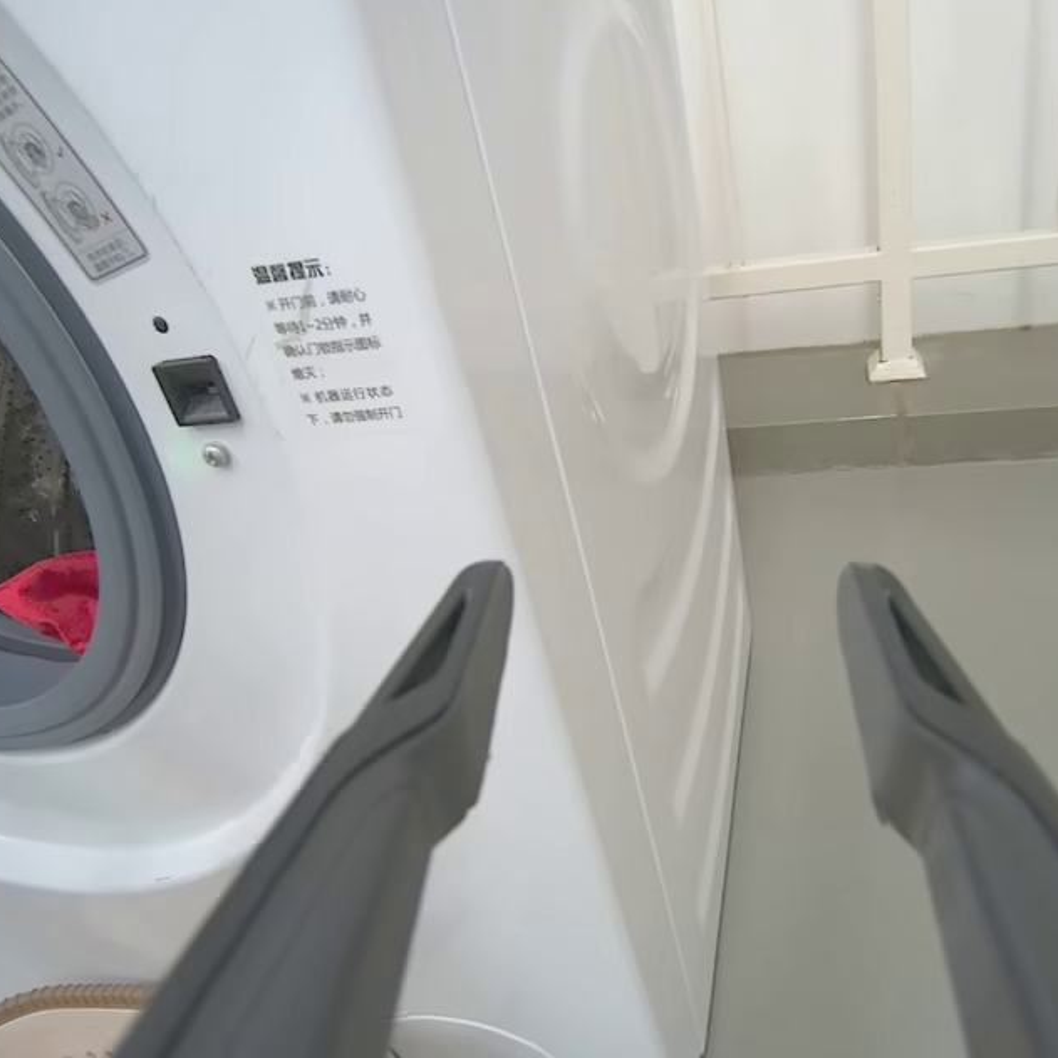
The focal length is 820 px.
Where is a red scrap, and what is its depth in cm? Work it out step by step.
Location: (54, 596)
Edges: (33, 628), (75, 552)
Apparent size = √((75 - 33)² + (628 - 552)²) = 87 px
Physical size ≈ 3.9 cm
Depth = focal length × physical size / apparent size = 820 × 3.9 / 87 = 36.8 cm
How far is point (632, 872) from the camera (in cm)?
35.9
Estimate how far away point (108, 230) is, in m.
0.24
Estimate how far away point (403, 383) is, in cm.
22.4
